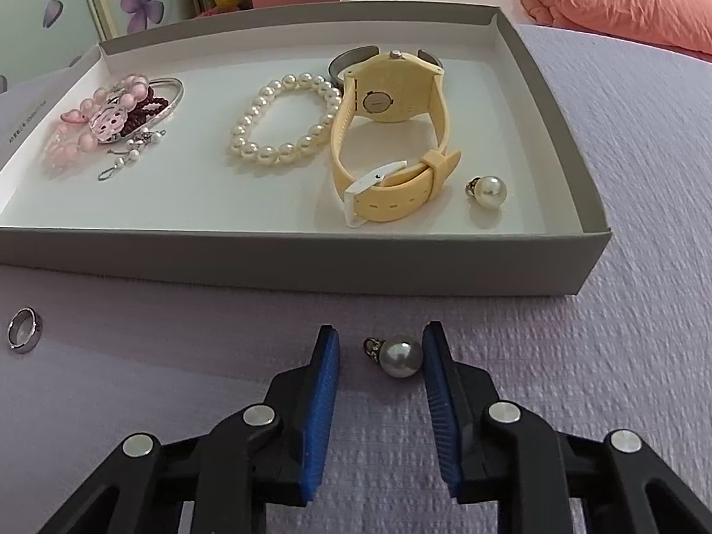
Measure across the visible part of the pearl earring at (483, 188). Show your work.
True size: about 1.7 cm
Opposite edges: (469, 180), (504, 201)
Size in the image = sqrt((504 - 469)^2 + (201 - 180)^2) = 41 px
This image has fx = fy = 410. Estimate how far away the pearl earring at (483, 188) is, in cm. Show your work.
Distance from the camera = focal length * true size / size in the image = 410 * 1.7 / 41 = 17.0 cm
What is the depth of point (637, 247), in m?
0.149
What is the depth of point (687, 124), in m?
0.212
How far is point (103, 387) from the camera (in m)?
0.116
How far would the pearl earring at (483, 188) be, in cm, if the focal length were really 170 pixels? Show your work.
Distance from the camera = focal length * true size / size in the image = 170 * 1.7 / 41 = 7.0 cm
